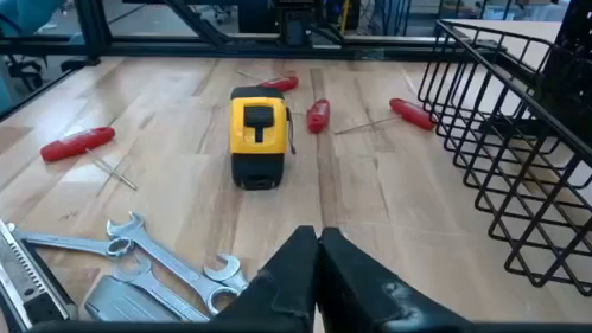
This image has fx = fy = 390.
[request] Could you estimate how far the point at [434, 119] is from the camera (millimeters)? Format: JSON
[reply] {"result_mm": 459}
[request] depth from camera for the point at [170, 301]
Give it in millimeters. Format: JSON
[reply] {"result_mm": 229}
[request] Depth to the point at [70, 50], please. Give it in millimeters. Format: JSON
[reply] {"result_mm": 678}
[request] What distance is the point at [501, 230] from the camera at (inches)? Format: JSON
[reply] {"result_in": 11.7}
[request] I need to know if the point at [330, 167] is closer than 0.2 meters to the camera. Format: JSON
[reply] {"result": false}
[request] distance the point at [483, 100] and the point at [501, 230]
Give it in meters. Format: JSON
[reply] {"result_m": 0.271}
